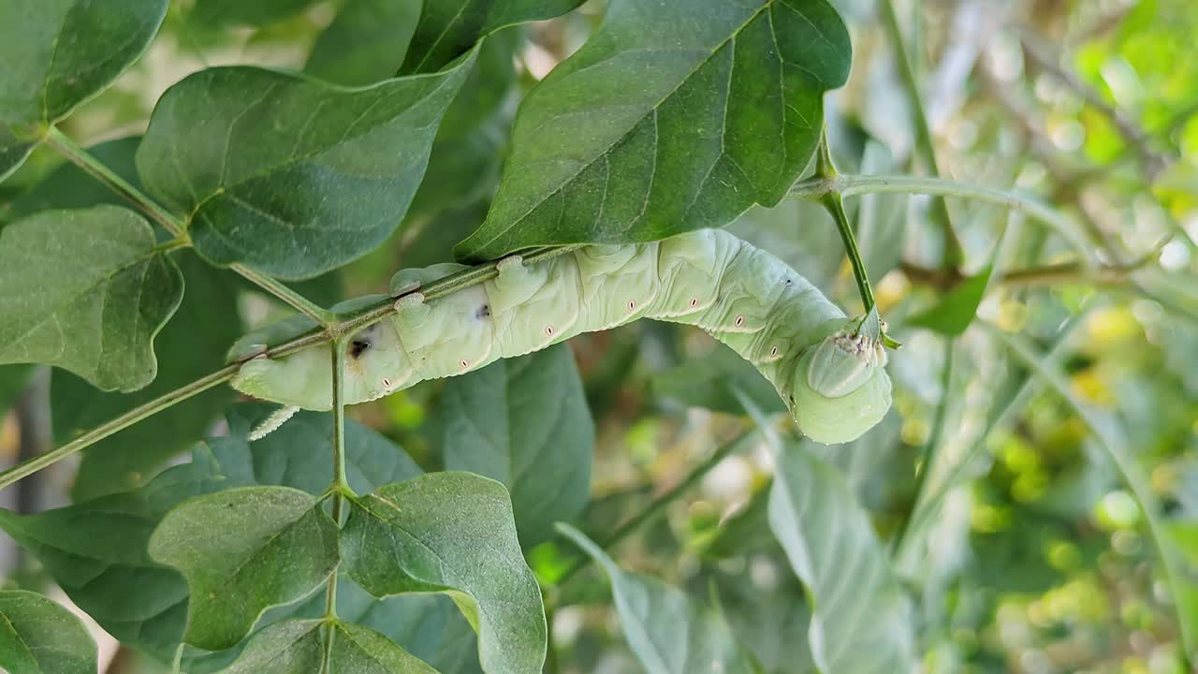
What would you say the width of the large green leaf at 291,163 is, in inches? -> About 1.0 in.
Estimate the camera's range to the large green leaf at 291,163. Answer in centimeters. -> Somewhere near 15.2 cm.
